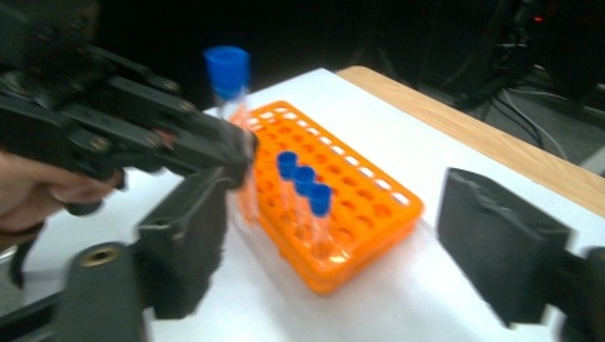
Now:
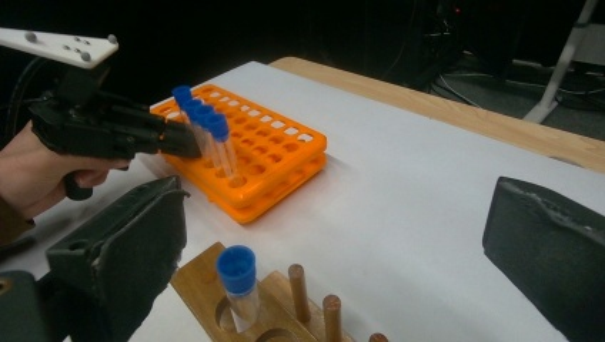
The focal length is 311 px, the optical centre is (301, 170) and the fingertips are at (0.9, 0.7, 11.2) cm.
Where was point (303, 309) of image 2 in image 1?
out of view
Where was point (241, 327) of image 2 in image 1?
out of view
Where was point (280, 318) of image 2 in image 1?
out of view
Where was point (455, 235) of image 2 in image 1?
out of view
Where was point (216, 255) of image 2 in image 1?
out of view
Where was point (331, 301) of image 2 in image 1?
out of view
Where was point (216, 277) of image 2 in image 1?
out of view
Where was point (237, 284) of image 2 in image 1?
out of view
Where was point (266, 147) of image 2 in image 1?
[353, 203]
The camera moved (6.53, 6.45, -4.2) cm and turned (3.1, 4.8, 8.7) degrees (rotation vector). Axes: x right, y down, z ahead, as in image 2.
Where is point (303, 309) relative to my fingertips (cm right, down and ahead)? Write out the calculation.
Same point in image 1: out of view, so can't triangulate
Estimated depth ≈ 20.3 cm
Right of the camera = (x - centre x) × depth / focal length = (303 - 301) × 20.3 / 311 = 0.1 cm
Down from the camera = (y - centre y) × depth / focal length = (309 - 170) × 20.3 / 311 = 9.1 cm
From the fingertips = (right, down, depth) - fingertips = (0.1, 9.1, 20.3) - (0.9, 0.7, 11.2) = (-0.8, 8.4, 9.1) cm
Would the fingertips close on that exact spot? no
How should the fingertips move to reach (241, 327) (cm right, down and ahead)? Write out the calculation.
Same point in image 1: out of view, so can't triangulate
Estimated depth ≈ 14.7 cm
Right of the camera = (x - centre x) × depth / focal length = (241 - 301) × 14.7 / 311 = -2.8 cm
Down from the camera = (y - centre y) × depth / focal length = (327 - 170) × 14.7 / 311 = 7.4 cm
From the fingertips = (right, down, depth) - fingertips = (-2.8, 7.4, 14.7) - (0.9, 0.7, 11.2) = (-3.7, 6.7, 3.5) cm
Would the fingertips close on that exact spot? no
